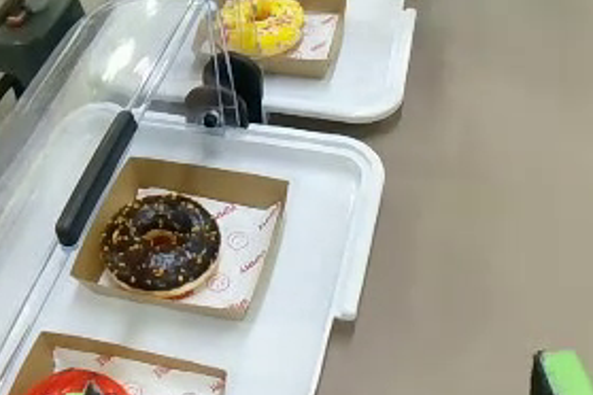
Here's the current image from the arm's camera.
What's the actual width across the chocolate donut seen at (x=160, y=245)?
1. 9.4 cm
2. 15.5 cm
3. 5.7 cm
1.
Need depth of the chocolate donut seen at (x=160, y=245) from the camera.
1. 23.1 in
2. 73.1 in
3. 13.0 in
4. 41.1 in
1.
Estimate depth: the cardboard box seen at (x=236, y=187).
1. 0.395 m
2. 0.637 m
2.
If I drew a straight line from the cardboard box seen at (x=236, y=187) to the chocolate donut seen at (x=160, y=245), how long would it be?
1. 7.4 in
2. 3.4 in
2.
